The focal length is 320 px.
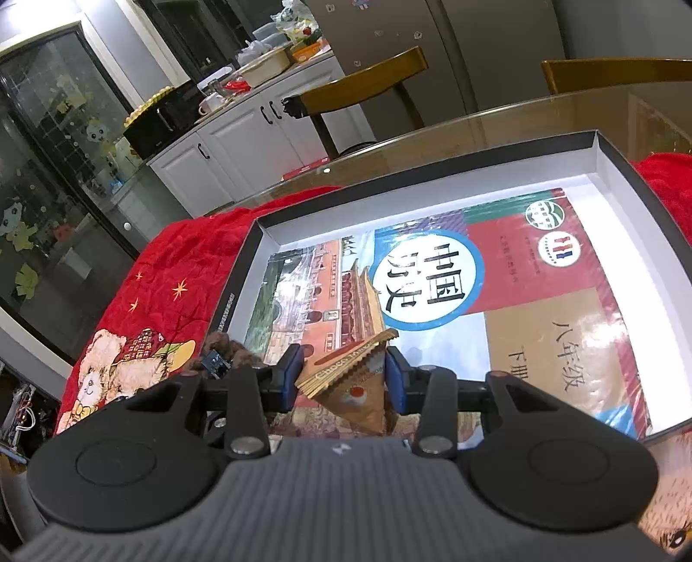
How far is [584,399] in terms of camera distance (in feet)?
0.381

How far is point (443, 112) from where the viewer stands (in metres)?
1.122

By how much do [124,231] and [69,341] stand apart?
2.545 ft

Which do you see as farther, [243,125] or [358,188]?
[243,125]

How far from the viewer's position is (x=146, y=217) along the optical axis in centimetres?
186.3

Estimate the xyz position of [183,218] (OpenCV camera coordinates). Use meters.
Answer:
(-1.152, -0.408, 2.111)

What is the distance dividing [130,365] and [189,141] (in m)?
1.697

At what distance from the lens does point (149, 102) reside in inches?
57.39

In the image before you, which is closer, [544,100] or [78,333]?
[544,100]

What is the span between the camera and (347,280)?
0.243m

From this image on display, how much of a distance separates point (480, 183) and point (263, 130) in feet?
5.302

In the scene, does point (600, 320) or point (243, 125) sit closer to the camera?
point (600, 320)

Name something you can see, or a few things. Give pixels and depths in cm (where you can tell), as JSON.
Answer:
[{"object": "brown triangular snack packet", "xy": [355, 389], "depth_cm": 12.5}, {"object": "box", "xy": [623, 173]}, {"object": "colourful textbook", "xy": [476, 277], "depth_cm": 19.3}, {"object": "glass-topped table", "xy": [541, 117]}]

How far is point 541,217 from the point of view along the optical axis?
0.638 feet

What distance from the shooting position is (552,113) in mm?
307

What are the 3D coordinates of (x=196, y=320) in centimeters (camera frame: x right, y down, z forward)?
(-15.7, 5.0, 32.0)

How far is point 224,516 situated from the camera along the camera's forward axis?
1.43 inches

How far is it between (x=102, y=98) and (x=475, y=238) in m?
2.466
